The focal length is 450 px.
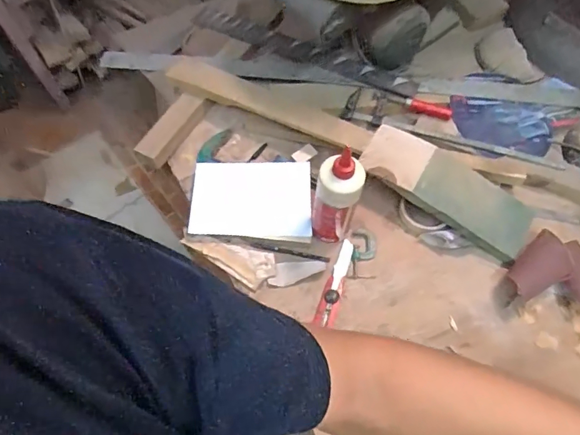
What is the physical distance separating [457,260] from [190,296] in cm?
63.7

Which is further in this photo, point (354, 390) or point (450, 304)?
point (450, 304)

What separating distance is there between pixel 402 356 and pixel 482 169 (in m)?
0.595

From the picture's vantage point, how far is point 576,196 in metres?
0.823

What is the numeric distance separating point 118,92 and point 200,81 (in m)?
0.801

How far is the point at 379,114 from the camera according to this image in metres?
0.888

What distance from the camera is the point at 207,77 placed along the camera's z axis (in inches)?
33.79

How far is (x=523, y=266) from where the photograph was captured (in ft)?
2.381

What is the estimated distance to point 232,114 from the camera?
875 mm

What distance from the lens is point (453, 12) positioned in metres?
1.055

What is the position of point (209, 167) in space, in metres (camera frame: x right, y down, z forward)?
(-0.152, -0.094, 0.829)

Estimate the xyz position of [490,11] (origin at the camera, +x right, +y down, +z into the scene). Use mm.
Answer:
(463, -478, 1067)

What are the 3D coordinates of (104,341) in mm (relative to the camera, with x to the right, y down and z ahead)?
(-80, 53, 188)

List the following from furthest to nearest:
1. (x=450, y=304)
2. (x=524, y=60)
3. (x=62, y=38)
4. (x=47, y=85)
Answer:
(x=47, y=85)
(x=62, y=38)
(x=524, y=60)
(x=450, y=304)

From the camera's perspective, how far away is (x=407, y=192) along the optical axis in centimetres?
76.1

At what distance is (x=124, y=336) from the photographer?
197 millimetres

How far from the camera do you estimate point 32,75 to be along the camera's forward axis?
1.526 metres

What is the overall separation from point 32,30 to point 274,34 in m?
0.875

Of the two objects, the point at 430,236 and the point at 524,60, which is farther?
the point at 524,60

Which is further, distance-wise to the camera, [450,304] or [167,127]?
[167,127]

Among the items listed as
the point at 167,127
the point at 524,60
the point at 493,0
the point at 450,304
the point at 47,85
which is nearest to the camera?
the point at 450,304

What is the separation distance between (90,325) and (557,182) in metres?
0.861

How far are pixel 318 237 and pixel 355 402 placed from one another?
1.610 ft
